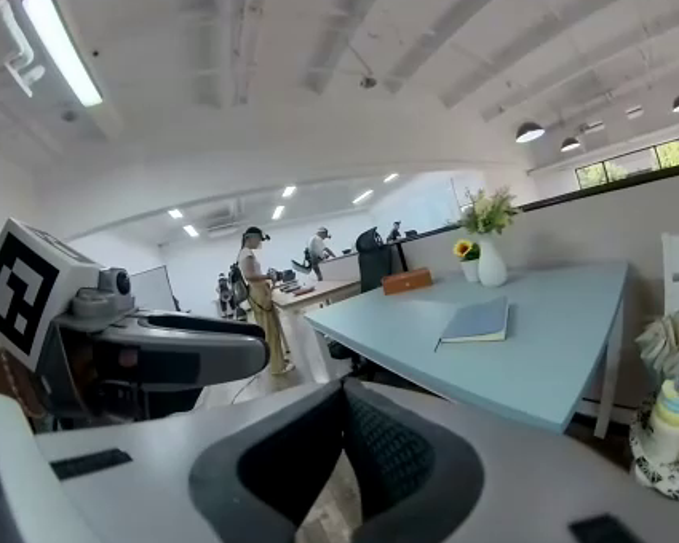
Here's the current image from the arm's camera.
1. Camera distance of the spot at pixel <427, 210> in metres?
5.22 m
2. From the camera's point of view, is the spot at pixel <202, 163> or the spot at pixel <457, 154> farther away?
the spot at pixel <457, 154>
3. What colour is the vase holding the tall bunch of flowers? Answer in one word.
White
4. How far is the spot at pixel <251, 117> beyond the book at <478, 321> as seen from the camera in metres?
2.28 m
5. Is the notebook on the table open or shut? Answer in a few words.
It is shut
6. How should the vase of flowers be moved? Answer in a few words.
Gently, keeping it upright
